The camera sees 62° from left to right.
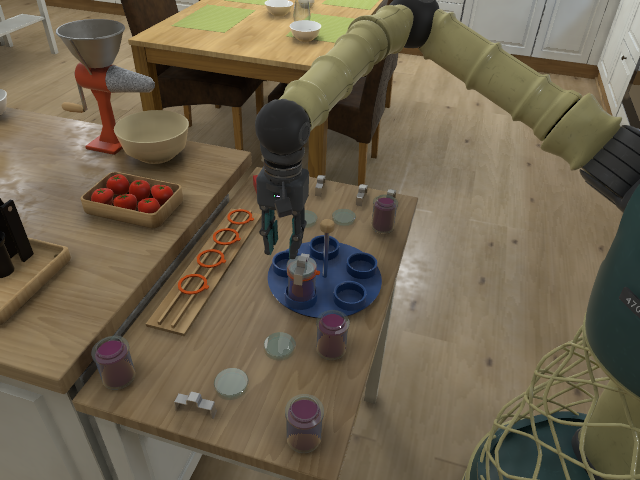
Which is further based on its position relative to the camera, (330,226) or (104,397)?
(330,226)

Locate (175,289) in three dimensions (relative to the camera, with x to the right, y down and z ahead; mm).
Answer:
(-291, 100, 1079)

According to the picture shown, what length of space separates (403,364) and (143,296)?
1223mm

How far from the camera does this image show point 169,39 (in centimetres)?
252.5

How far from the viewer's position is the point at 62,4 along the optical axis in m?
5.43

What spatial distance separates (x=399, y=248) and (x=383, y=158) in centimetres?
209.3

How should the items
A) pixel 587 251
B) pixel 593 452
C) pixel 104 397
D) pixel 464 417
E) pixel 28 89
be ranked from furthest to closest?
pixel 28 89
pixel 587 251
pixel 464 417
pixel 593 452
pixel 104 397

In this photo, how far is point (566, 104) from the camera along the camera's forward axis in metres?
1.01

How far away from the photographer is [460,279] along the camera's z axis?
7.878ft

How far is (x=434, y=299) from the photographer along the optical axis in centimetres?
229.5

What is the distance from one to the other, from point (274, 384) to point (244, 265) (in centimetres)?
31.9

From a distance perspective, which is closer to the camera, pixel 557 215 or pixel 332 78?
pixel 332 78

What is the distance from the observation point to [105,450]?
1050 mm

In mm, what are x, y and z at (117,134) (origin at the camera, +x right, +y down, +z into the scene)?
(-498, -260, 1317)

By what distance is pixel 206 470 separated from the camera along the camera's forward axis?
1664mm

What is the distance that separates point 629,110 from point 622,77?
17.02 inches

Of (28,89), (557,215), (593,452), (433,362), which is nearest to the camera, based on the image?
(593,452)

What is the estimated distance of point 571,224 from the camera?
2.76 meters

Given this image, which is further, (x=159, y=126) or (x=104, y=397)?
(x=159, y=126)

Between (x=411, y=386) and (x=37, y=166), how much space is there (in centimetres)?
139.5

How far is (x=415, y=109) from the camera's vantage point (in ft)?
12.49

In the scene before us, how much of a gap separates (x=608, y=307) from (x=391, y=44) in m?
0.63

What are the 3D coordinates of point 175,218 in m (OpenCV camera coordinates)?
(-0.323, -0.048, 1.197)
